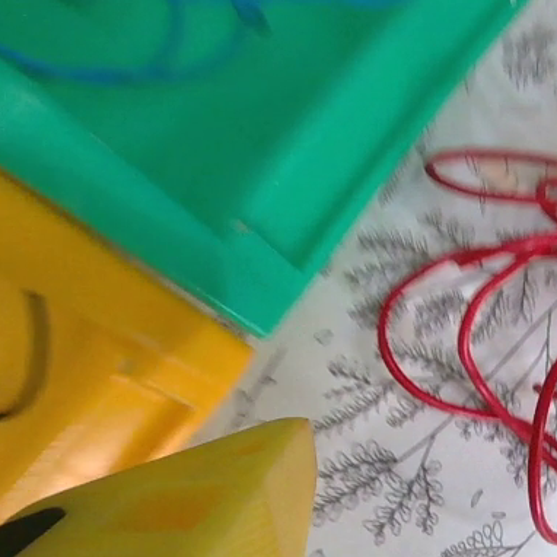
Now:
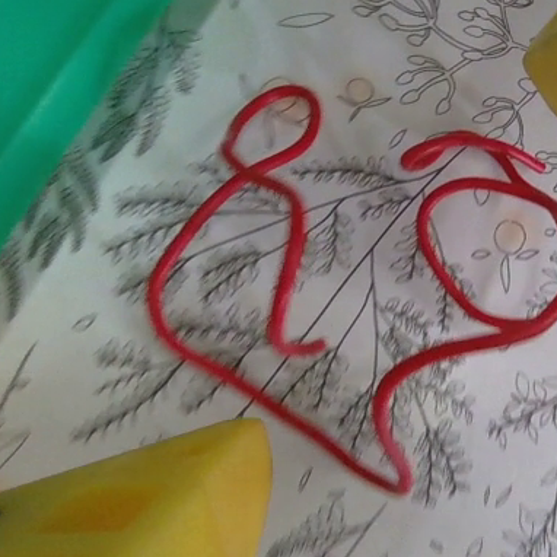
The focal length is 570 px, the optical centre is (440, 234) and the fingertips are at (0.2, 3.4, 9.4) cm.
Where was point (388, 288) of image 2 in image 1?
out of view
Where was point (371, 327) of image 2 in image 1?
[542, 376]
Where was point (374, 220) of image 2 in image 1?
[555, 287]
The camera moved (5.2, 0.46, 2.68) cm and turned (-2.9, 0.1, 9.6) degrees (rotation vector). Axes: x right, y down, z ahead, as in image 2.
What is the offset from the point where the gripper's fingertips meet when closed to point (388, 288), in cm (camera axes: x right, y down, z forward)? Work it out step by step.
In image 1: out of view, so can't triangulate
Depth ~ 14.2 cm
Right of the camera = (x - centre x) * depth / focal length = (388 - 440) * 14.2 / 570 = -1.3 cm
Down from the camera = (y - centre y) * depth / focal length = (288 - 234) * 14.2 / 570 = 1.3 cm
From the fingertips = (right, down, depth) - fingertips = (-1.3, 1.3, 14.2) - (0.2, 3.4, 9.4) = (-1.5, -2.1, 4.8) cm
Between the fingers? no
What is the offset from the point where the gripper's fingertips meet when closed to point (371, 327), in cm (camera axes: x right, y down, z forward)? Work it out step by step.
In image 1: (542, 376)
Lens distortion: small
Without the rotation = (542, 376) rotated by (2.9, -0.1, -9.6) degrees = (560, 327)
Disparity in x = 560 - 371 = 189 px
Pixels from centre = 560 - 440 = 120 px
Depth = (focal length * move right - pixels from centre * move ahead) / disparity = (570 * 5.2 - 120 * 2.68) / 189 = (2964 - 321.6) / 189 = 2642.4 / 189 = 14.0 cm
Right of the camera = (x - centre x) * depth / focal length = (371 - 440) * 14.0 / 570 = -1.7 cm
Down from the camera = (y - centre y) * depth / focal length = (327 - 234) * 14.0 / 570 = 2.3 cm
From the fingertips = (right, down, depth) - fingertips = (-1.7, 2.3, 14.0) - (0.2, 3.4, 9.4) = (-1.9, -1.1, 4.6) cm
Between the fingers? no
